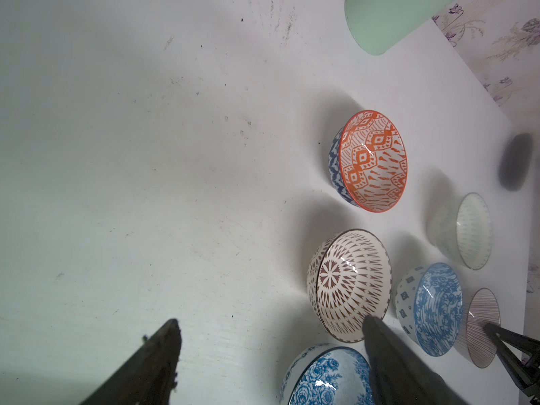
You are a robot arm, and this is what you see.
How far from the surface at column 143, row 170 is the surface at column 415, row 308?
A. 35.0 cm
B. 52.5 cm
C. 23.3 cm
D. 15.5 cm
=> A. 35.0 cm
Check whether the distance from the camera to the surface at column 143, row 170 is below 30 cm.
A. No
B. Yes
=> B. Yes
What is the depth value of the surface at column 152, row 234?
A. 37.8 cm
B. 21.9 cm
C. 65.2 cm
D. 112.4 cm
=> B. 21.9 cm
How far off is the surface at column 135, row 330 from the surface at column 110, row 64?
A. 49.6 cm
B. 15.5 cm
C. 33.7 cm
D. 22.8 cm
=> D. 22.8 cm
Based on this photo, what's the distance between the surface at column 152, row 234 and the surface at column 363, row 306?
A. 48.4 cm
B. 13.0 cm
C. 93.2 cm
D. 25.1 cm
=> D. 25.1 cm
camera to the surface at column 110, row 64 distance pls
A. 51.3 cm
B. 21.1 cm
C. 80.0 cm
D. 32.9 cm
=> B. 21.1 cm
